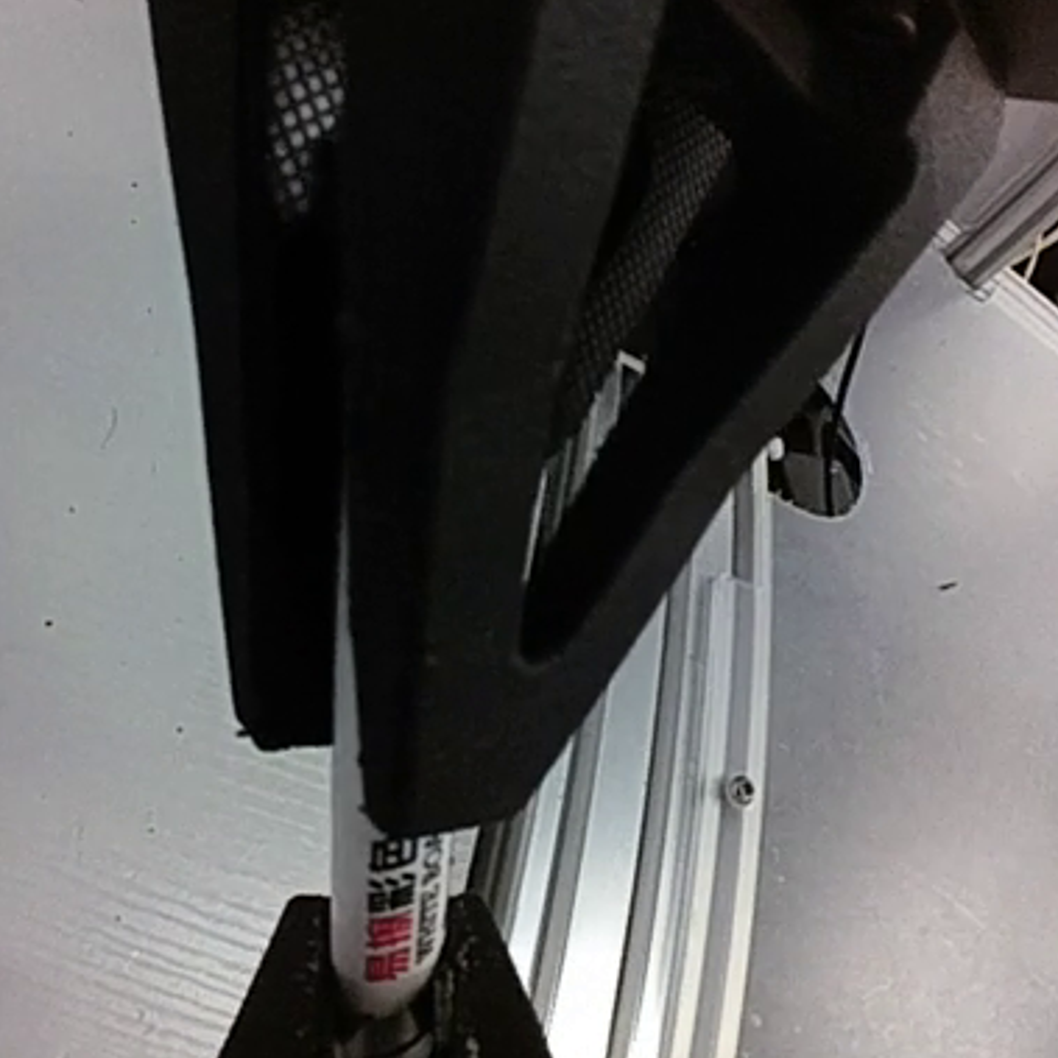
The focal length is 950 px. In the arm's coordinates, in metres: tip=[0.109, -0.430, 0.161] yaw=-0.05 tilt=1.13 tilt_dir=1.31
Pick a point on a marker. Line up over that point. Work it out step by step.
Marker: at (386, 894)
Spot straight below the gripper: (151, 985)
Offset right in the image ~ -0.013 m (as if seen from straight overhead; perspective puts the point's pixel right of the landing spot)
Offset up in the image ~ -0.002 m
Image right, in the arm's axes = (cos(yaw), sin(yaw)) = (cos(-0.05), sin(-0.05)) = (0.999, -0.050)
Image up, in the arm's axes = (-sin(yaw), cos(yaw)) = (0.050, 0.999)
Move = offset right * image right + offset up * image up = -0.013 * (0.999, -0.050) + (-0.002) * (0.050, 0.999) = (-0.013, -0.001) m
Target = tip + move = (0.109, -0.430) + (-0.013, -0.001) = (0.096, -0.431) m
Length of the move = sqrt((-0.013)**2 + (-0.001)**2) = 0.013 m
Lined up already (within 0.02 m)? 0.013 < 0.02, so yes
